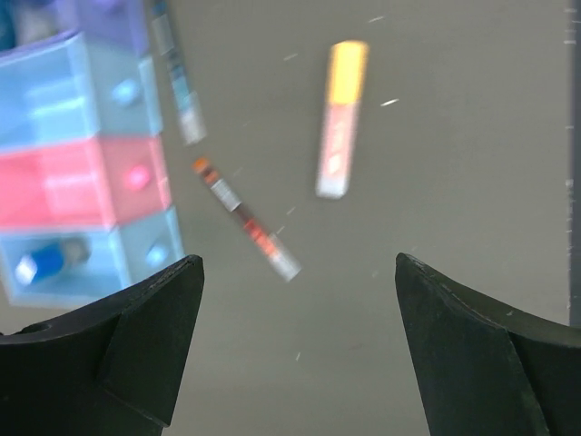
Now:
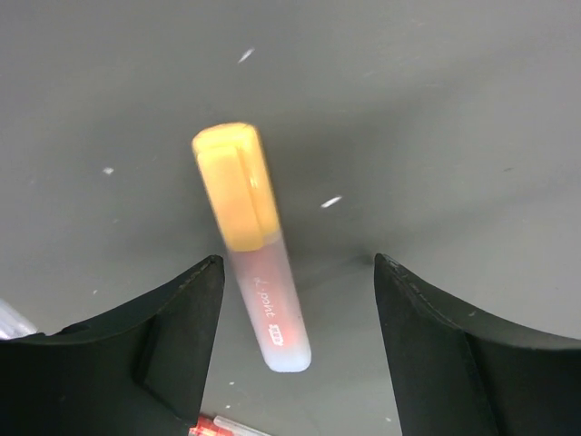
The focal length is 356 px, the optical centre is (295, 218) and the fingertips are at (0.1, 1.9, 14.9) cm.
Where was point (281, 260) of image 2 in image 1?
[354, 115]
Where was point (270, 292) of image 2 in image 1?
[341, 131]
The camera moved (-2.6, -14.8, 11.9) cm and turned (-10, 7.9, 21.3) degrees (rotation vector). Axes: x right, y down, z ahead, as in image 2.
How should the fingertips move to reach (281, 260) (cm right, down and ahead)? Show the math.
Same point in image 1: (354, 115)
Lens distortion: small
Corrected for the turn = (354, 115) rotated by (10, -7.9, -21.3) degrees = (252, 39)
Parallax in y = 39 - 260 = -221 px
Pixels from centre = 39 - 218 = -179 px
Depth = (focal length * move down - pixels from centre * move ahead) / parallax = (356 * (-14.8) - (-179) * 11.9) / (-221) = (-5268.8 - (-2130.1)) / (-221) = -3138.7 / (-221) = 14.2 cm
Right of the camera = (x - centre x) * depth / focal length = (281 - 295) * 14.2 / 356 = -0.6 cm
Down from the camera = (y - centre y) * depth / focal length = (260 - 218) * 14.2 / 356 = 1.7 cm
Offset = (right, down, depth) - fingertips = (-0.6, 1.7, 14.2) - (0.1, 1.9, 14.9) = (-0.7, -0.2, -0.7) cm
Would closing now pinch that exact spot? yes
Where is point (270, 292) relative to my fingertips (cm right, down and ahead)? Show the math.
Same point in image 1: (341, 131)
Lens distortion: small
Corrected for the turn = (341, 131) rotated by (10, -7.9, -21.3) degrees = (245, 61)
Parallax in y = 61 - 292 = -231 px
Pixels from centre = 61 - 218 = -157 px
Depth = (focal length * move down - pixels from centre * move ahead) / parallax = (356 * (-14.8) - (-157) * 11.9) / (-231) = (-5268.8 - (-1868.3)) / (-231) = -3400.5 / (-231) = 14.7 cm
Right of the camera = (x - centre x) * depth / focal length = (270 - 295) * 14.7 / 356 = -1.0 cm
Down from the camera = (y - centre y) * depth / focal length = (292 - 218) * 14.7 / 356 = 3.1 cm
Offset = (right, down, depth) - fingertips = (-1.0, 3.1, 14.7) - (0.1, 1.9, 14.9) = (-1.1, 1.2, -0.2) cm
Would closing now pinch that exact spot? yes
